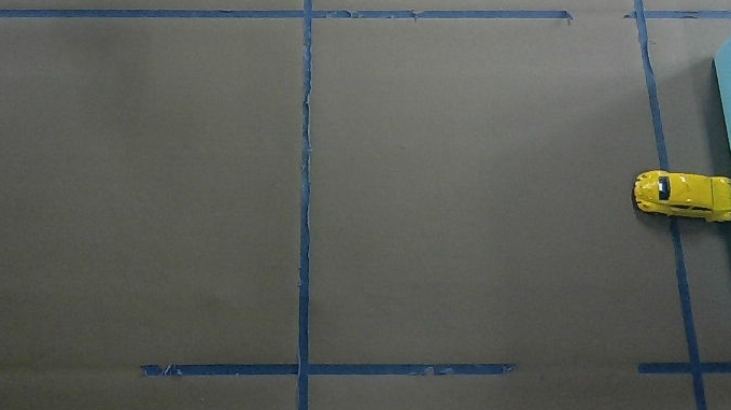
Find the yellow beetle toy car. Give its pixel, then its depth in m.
(666, 193), 0.791 m
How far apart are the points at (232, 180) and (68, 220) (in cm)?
17.9
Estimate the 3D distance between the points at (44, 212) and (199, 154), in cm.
17.6
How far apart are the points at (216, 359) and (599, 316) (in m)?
0.40
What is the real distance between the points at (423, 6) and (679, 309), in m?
0.43
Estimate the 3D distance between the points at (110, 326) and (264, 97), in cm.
29.3
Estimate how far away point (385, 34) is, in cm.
89.1
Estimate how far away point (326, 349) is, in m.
0.76
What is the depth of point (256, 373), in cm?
75.8
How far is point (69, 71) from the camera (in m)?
0.87
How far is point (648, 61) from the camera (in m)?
0.88
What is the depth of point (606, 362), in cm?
76.2
